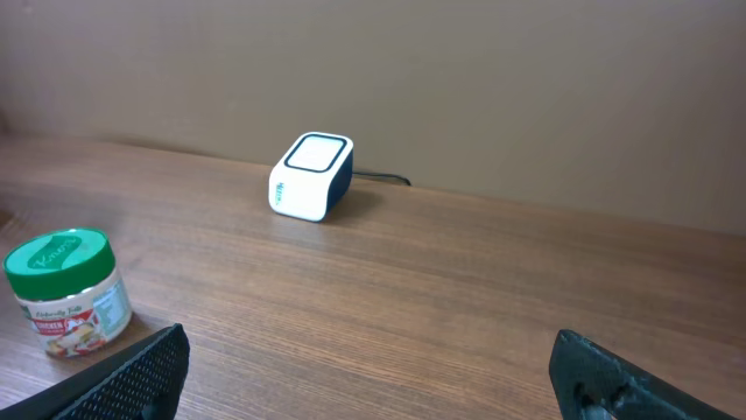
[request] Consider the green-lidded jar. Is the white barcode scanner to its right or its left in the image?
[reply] Right.
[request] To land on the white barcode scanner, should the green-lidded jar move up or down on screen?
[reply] Up.
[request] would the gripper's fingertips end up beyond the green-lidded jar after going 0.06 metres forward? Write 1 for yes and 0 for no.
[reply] 0
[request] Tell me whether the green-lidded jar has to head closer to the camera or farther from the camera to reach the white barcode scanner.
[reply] Farther.
